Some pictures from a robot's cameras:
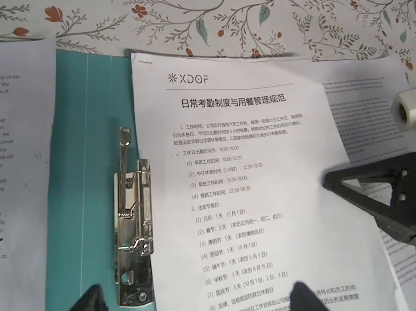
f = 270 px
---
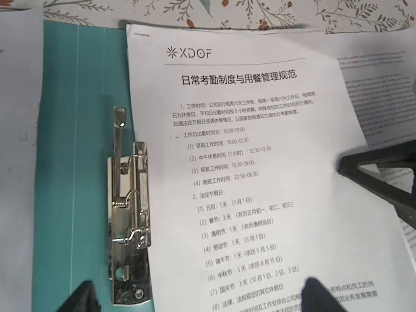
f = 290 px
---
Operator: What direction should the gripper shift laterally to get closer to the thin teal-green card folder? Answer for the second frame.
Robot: left
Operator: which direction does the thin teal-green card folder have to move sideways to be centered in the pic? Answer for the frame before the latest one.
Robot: right
